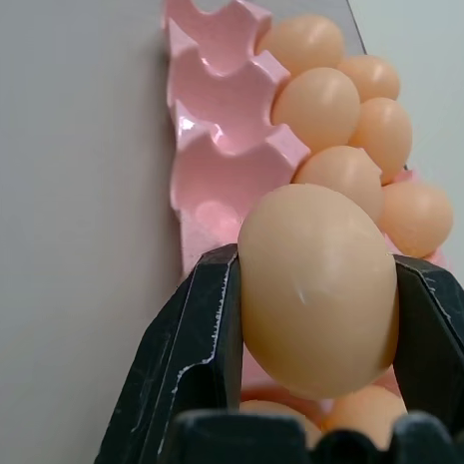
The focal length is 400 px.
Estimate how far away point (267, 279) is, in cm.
8.2
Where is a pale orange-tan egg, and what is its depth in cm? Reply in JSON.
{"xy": [316, 287], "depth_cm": 7.8}
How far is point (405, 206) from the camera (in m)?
0.192
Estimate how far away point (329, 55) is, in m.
0.200
